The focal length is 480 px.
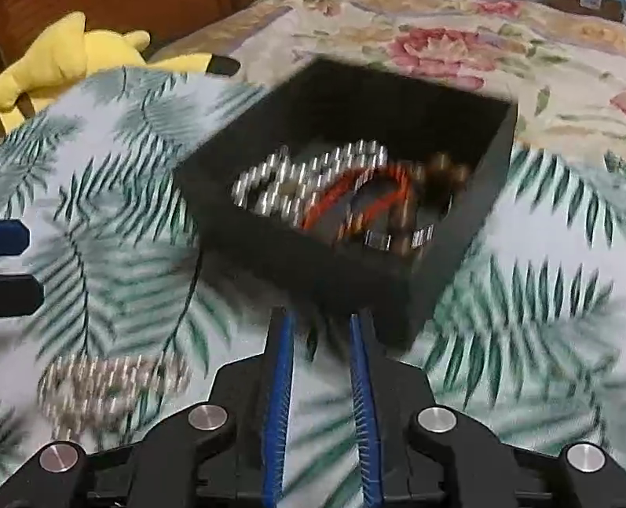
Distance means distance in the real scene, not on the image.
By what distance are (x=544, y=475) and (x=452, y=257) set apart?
5.68 inches

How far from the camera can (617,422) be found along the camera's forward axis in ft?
0.539

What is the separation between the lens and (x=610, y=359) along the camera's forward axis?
0.603ft

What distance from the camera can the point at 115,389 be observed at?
0.693ft

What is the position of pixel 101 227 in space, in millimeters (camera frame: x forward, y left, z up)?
(290, 135, 15)

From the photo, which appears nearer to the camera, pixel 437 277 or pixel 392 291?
pixel 392 291

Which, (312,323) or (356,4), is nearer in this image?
(312,323)

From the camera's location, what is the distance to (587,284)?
0.212m

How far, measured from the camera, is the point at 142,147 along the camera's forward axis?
346 mm

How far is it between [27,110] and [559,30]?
119.6 cm

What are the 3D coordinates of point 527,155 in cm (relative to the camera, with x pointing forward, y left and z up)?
(28.0, -13.5, 6.0)

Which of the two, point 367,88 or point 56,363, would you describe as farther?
point 367,88

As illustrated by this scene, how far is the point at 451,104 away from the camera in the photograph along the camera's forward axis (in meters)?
0.247

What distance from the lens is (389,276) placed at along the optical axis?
0.561ft

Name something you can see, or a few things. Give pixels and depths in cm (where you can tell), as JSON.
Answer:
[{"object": "red-orange bracelet", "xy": [353, 184]}, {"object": "yellow plush toy", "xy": [65, 70], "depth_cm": 63.6}, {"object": "brown bead bracelet", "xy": [442, 172]}, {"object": "black open box", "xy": [324, 262], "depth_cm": 19.2}, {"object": "pearl strand", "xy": [277, 180]}, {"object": "pearl necklace", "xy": [108, 384]}]

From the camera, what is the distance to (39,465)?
65 millimetres

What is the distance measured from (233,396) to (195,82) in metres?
0.368

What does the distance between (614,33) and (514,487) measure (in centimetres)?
133.2
